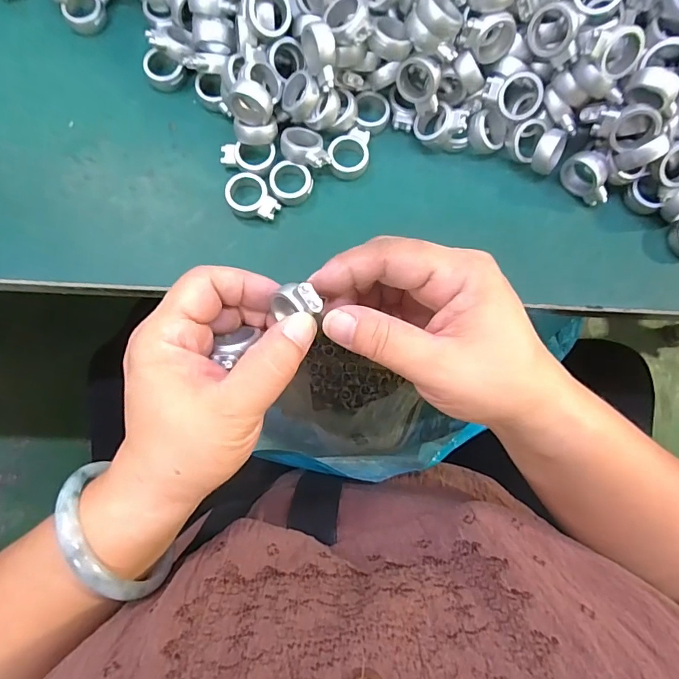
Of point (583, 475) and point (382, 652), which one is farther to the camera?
point (583, 475)

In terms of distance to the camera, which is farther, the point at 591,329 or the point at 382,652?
the point at 591,329

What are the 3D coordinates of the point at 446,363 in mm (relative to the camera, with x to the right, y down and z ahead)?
(44, 10, 183)

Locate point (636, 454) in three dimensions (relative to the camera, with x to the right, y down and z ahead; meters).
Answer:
(0.138, 0.053, 0.208)

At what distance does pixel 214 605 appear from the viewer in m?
0.187

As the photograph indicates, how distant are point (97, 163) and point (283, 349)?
203 mm

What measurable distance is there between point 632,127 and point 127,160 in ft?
1.032

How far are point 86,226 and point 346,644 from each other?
26.7cm

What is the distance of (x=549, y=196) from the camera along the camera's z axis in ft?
0.952

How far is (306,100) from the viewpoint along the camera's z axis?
0.881 ft

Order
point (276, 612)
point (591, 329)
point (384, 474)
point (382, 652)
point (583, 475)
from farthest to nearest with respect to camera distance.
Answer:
1. point (591, 329)
2. point (384, 474)
3. point (583, 475)
4. point (276, 612)
5. point (382, 652)

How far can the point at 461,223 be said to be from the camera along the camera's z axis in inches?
11.27

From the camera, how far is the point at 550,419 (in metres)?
0.196

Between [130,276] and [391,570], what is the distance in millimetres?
221

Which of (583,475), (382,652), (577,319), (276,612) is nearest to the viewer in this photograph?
(382,652)

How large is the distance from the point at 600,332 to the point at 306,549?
1.010 meters

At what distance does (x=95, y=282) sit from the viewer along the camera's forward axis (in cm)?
27.4

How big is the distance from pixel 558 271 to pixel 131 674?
29.5cm

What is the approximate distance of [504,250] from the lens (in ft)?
0.930

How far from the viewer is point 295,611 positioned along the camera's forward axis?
6.98 inches

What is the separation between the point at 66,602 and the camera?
0.638ft

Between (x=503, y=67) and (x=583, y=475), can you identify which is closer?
(x=583, y=475)

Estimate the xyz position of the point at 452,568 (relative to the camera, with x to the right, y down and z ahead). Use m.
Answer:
(0.051, 0.103, 0.201)
